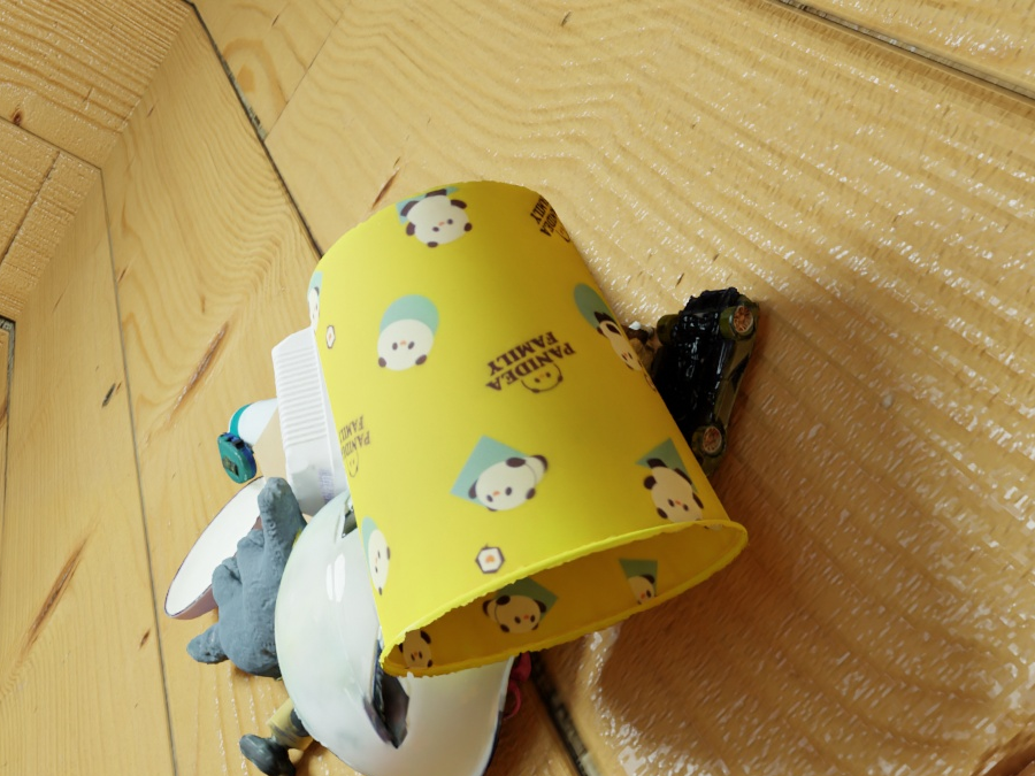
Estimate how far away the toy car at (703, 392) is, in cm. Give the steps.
Opposite edges: (749, 297), (702, 468)
Real size ≈ 12.3 cm
Size in pixels = √((749 − 702)² + (468 − 297)²) = 177 px
Focal length ≈ 1060 px
Distance = focal length × real size / size in pixels = 1060 × 12.3 / 177 = 73.7 cm
